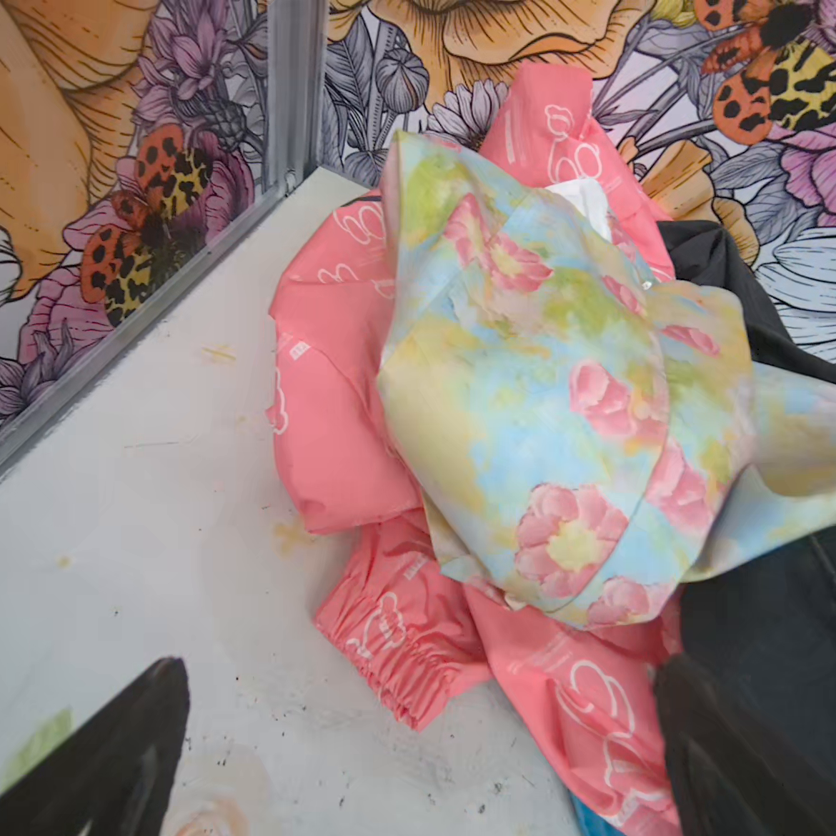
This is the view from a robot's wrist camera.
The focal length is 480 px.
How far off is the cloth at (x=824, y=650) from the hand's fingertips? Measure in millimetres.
Around 161 mm.
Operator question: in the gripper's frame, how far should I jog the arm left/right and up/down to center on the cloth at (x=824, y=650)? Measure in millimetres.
141 mm to the right / 57 mm down.
